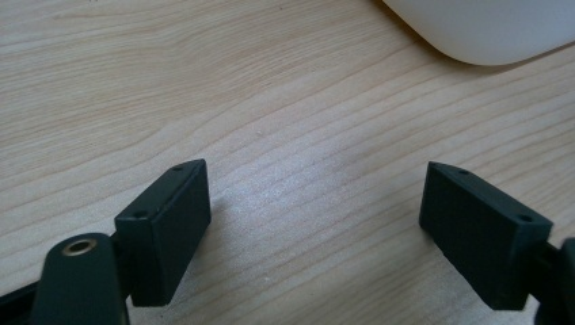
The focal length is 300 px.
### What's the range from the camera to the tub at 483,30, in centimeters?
12

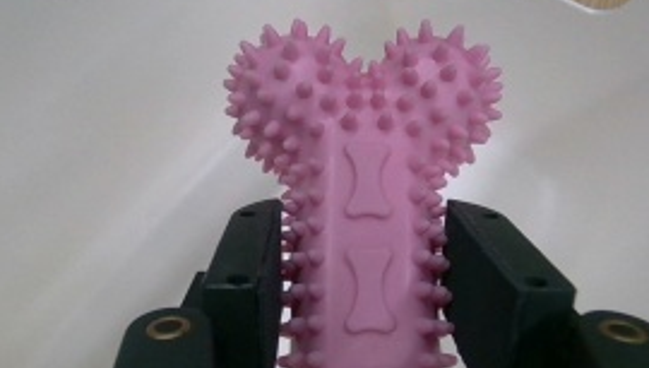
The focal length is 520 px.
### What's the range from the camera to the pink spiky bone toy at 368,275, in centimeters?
8

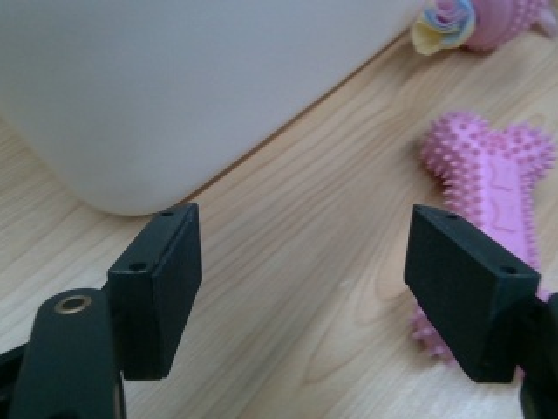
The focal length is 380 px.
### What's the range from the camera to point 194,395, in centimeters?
14

